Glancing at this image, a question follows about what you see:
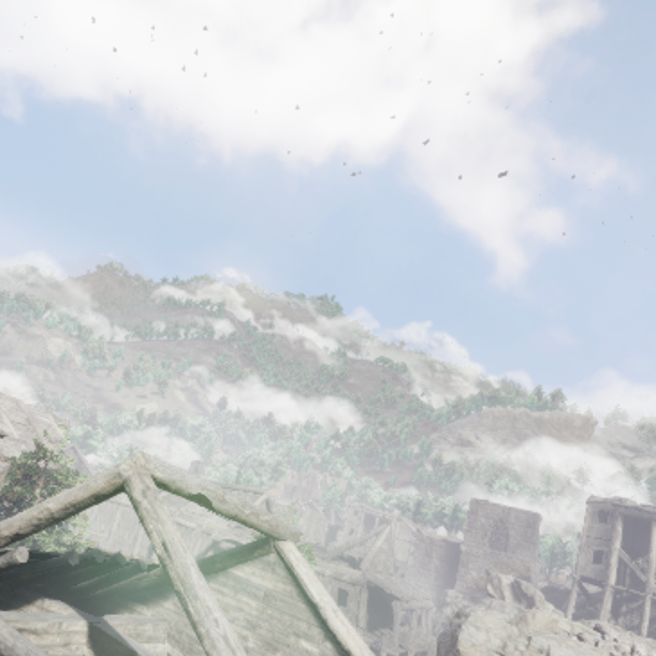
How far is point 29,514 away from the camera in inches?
355

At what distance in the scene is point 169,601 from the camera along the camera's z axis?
41.4 feet

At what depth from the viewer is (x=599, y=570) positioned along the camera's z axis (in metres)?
43.0

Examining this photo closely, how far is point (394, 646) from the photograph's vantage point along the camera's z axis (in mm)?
32196

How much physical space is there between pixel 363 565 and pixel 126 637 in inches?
1052

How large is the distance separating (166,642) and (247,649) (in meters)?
1.98

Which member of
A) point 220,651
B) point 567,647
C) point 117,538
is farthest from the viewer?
point 117,538

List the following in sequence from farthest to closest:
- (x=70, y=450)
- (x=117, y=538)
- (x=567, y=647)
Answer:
(x=70, y=450)
(x=117, y=538)
(x=567, y=647)

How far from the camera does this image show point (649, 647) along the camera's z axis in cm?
2288

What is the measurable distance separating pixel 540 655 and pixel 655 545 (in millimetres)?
26830

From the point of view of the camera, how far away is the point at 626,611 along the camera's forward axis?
140ft

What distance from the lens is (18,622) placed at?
8.75 m

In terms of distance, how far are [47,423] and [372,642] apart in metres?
22.8

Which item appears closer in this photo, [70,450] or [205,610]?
[205,610]

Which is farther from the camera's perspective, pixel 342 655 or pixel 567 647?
pixel 567 647

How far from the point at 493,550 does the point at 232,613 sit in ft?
164

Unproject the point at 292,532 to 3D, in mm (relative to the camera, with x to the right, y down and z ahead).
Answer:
(-893, 4516, 12427)

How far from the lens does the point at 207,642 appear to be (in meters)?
6.97

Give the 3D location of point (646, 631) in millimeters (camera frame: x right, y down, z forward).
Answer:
(19295, 19244, 39422)

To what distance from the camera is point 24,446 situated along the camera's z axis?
2769 centimetres

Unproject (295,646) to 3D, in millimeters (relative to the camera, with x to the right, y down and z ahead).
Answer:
(-735, 6330, 11221)

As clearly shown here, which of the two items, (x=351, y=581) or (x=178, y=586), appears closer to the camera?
(x=178, y=586)

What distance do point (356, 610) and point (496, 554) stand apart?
2701 centimetres
